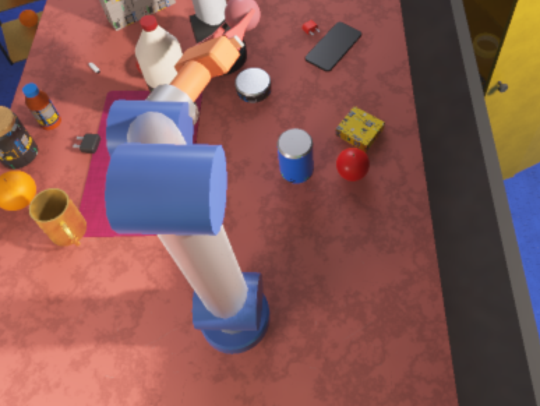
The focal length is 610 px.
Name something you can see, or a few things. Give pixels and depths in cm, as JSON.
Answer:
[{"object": "jar", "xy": [6, 137], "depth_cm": 130.4}, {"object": "can", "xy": [253, 85], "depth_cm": 142.2}, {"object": "box", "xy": [360, 129], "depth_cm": 135.1}]

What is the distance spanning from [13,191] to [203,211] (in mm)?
790

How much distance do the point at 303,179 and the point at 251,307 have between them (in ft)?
1.153

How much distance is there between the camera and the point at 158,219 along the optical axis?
2.142 feet

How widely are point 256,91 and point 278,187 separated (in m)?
0.247

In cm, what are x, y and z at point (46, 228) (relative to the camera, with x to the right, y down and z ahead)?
(-42.2, 4.3, 123.0)

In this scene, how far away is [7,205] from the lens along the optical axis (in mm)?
1306

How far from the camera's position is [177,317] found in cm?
121.5

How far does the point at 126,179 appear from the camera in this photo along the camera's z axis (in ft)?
2.113

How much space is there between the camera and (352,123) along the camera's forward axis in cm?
136.0

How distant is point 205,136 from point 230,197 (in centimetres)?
17.4

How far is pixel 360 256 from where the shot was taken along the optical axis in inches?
48.82

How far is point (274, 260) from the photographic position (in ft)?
4.108

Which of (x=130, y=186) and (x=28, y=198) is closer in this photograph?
(x=130, y=186)

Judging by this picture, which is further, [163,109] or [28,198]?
[28,198]

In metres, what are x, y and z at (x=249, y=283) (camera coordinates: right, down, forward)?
(-0.034, 0.135, 1.076)

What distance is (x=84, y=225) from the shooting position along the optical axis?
1.305 meters

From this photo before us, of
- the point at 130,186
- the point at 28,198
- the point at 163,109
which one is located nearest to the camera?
the point at 130,186
